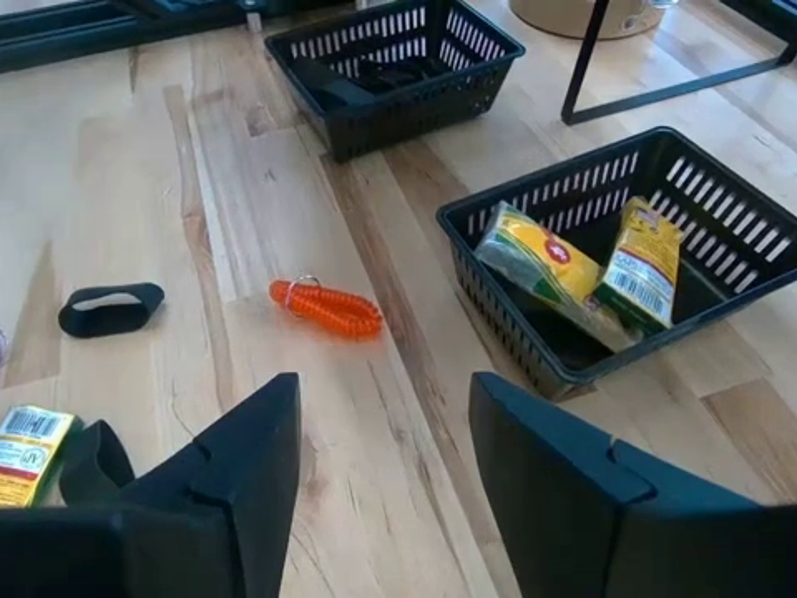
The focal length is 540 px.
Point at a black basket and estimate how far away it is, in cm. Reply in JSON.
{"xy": [394, 32], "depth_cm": 43.1}
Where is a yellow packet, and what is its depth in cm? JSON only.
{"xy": [7, 480], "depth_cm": 24.4}
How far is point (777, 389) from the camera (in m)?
0.265
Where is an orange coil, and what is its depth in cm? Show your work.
Location: (346, 314)
Edge pixels: (269, 288), (381, 326)
Span in pixels = √((381 - 269)² + (326 - 288)²) = 118 px
Real span ≈ 6.7 cm
Depth = focal length · real span / span in pixels = 540 · 6.7 / 118 = 30.7 cm
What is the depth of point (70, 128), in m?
0.436
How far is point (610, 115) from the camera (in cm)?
40.4
